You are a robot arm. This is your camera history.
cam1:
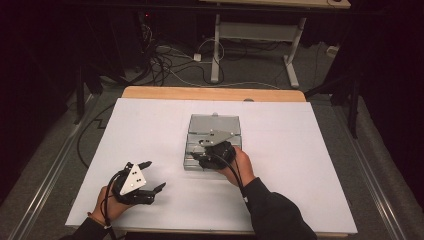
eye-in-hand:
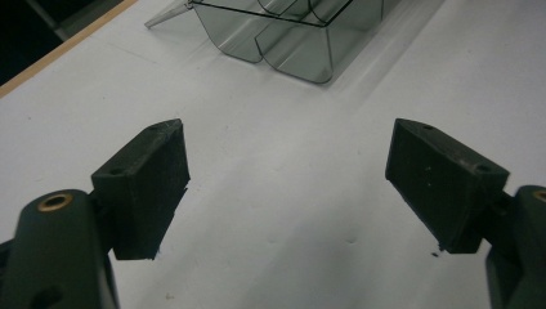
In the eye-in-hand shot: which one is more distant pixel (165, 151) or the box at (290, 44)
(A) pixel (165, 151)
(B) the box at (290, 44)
(B)
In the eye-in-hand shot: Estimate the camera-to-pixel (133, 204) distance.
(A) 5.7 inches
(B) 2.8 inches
(B)
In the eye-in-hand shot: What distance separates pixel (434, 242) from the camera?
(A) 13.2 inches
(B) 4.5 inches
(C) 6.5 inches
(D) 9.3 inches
(B)
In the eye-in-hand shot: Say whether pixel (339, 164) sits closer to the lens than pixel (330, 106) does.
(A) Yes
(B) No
(A)
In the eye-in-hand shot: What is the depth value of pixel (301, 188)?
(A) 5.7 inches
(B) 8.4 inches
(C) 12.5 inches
(A)
